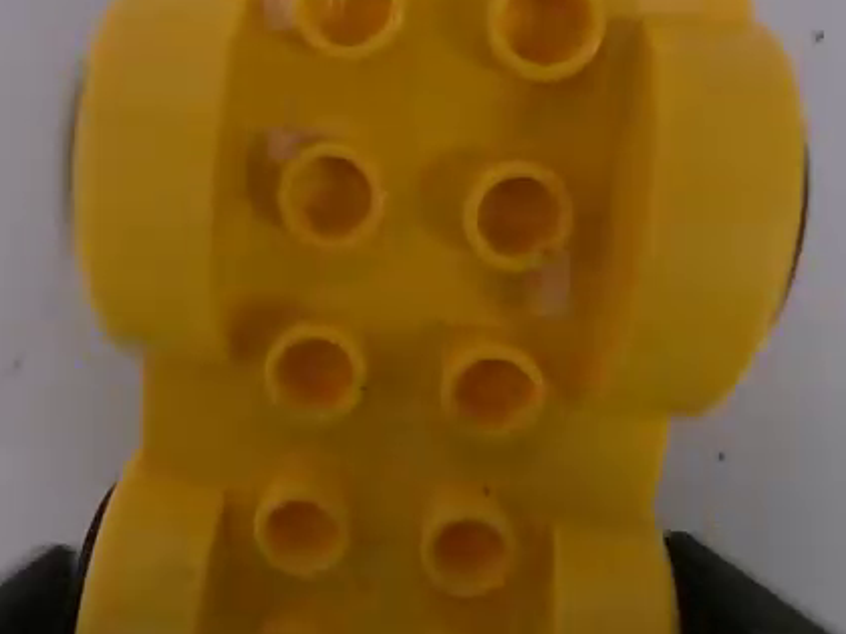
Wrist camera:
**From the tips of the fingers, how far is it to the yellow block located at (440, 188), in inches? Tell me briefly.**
Looks like 2.0 inches.

